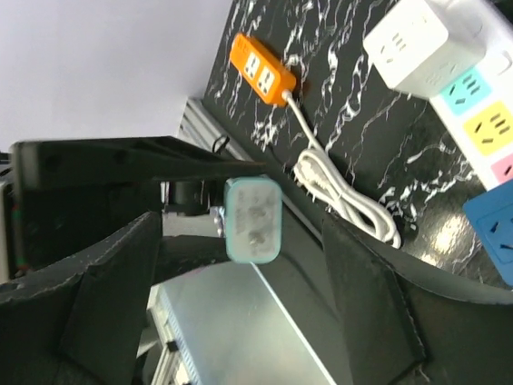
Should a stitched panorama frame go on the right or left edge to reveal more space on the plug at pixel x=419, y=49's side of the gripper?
right
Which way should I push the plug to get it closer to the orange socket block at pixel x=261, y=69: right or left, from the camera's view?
left
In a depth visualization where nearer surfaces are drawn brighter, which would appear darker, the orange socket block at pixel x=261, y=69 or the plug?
the orange socket block
